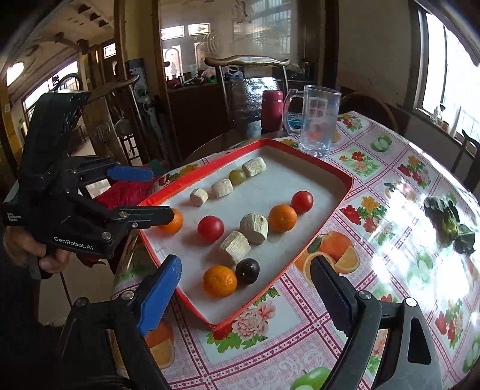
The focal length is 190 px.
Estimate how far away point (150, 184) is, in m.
0.661
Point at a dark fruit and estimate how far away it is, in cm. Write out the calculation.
Position in the image: (247, 270)
Edges: (236, 265), (258, 275)
Apparent size = sqrt((258 - 236)^2 + (275 - 265)^2) = 24 px
Actual size: about 2.4 cm
Distance = focal length * actual size / apparent size = 190 * 2.4 / 24 = 19.0 cm
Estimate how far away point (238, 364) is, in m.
0.127
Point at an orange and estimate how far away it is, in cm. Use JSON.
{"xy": [219, 278], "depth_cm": 16.5}
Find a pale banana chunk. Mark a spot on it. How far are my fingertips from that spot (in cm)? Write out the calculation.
Where the fingertips would meet: at (246, 257), depth: about 12.9 cm
Pale banana chunk: at (254, 225), depth: about 20.5 cm
Ahead = object depth - fingertip depth = 20.5 - 12.9 = 7.6 cm
Right of the fingertips: about 0.9 cm
Down from the fingertips: about -1.6 cm
Distance = sqrt(ahead^2 + right^2 + down^2) = sqrt(7.6^2 + 0.9^2 + (-1.6)^2) = 7.8 cm
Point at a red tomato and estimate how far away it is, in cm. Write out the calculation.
Position in the image: (302, 201)
Edges: (291, 203), (313, 200)
Apparent size = sqrt((313 - 291)^2 + (203 - 200)^2) = 22 px
Actual size: about 3.1 cm
Distance = focal length * actual size / apparent size = 190 * 3.1 / 22 = 26.8 cm
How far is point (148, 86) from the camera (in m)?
0.896
